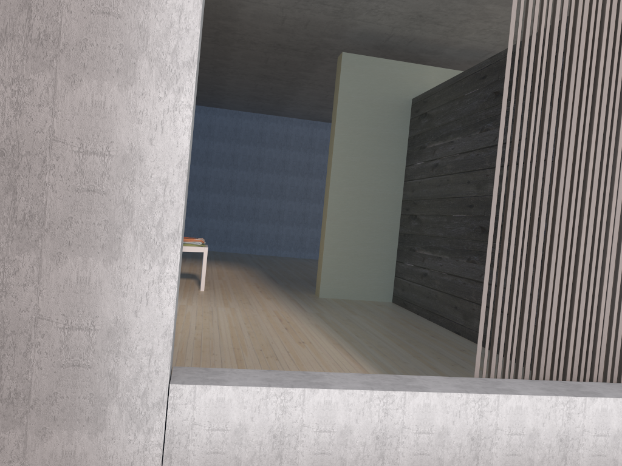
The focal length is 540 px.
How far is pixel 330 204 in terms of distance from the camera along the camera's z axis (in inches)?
217

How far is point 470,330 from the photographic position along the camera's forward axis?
13.2 ft

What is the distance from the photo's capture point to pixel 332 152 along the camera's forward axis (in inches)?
217

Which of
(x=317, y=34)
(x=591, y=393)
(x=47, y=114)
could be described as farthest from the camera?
(x=317, y=34)

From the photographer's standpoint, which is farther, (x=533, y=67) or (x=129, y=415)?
(x=533, y=67)

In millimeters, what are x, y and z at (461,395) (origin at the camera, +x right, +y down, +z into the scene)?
(499, 537, 1781)

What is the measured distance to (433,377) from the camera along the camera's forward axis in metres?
1.94

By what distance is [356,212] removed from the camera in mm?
5566

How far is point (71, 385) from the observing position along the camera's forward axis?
1534mm

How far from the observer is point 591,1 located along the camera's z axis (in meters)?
2.07

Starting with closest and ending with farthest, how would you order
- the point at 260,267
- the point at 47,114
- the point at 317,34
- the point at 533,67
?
the point at 47,114 → the point at 533,67 → the point at 317,34 → the point at 260,267

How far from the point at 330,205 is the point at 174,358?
3.00 metres

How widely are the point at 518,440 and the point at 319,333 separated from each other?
2.05 metres

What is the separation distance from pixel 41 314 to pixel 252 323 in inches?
96.7

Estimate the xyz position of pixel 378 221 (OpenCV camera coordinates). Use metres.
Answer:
(0.70, -0.12, 5.62)

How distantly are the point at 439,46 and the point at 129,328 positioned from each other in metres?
5.15

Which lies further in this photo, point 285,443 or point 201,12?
point 285,443

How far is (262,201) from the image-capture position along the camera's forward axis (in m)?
10.6

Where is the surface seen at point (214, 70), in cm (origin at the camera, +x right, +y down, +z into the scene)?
(-137, -230, 764)

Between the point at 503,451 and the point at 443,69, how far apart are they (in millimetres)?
4645

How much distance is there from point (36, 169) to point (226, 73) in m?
6.61

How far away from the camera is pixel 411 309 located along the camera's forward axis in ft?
16.9

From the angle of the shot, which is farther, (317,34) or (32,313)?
(317,34)
